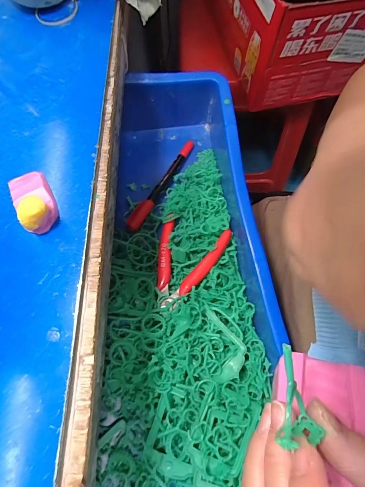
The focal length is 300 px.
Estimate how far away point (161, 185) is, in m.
0.351
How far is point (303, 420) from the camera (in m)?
0.112
